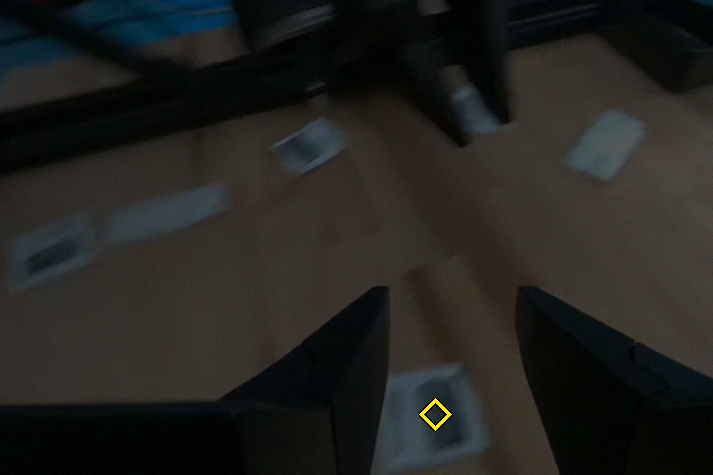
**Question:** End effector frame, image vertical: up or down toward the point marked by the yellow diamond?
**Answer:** Down.

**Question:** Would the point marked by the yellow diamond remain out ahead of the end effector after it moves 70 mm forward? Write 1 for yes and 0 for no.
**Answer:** 1

